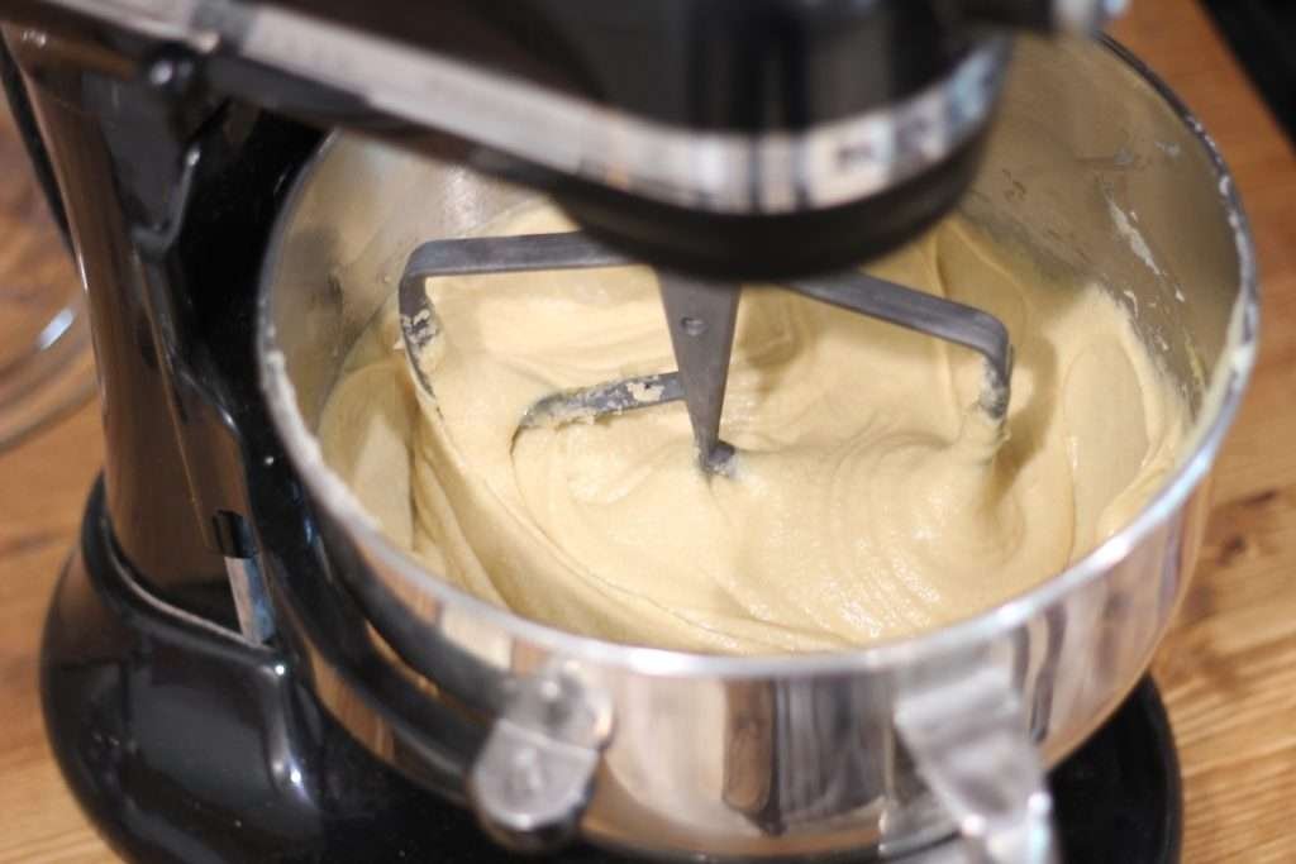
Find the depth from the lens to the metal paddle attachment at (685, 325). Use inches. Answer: 24
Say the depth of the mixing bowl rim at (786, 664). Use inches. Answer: 20
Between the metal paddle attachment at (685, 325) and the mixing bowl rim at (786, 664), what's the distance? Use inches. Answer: 5
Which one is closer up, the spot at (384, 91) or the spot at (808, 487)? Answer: spot at (384, 91)
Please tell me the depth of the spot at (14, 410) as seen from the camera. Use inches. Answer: 32
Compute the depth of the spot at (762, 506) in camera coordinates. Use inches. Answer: 26
